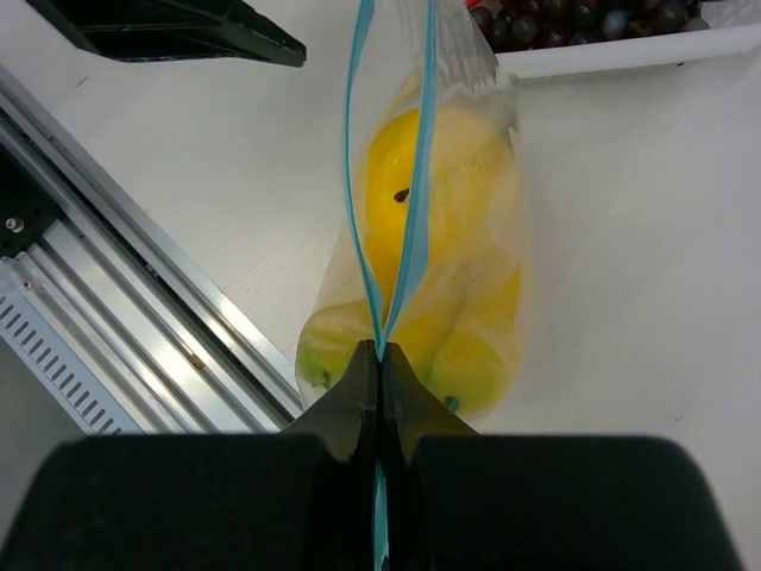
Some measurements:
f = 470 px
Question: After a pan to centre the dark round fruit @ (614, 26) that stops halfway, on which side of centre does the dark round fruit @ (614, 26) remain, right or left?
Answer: right

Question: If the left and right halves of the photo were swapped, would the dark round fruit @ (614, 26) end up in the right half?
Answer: no

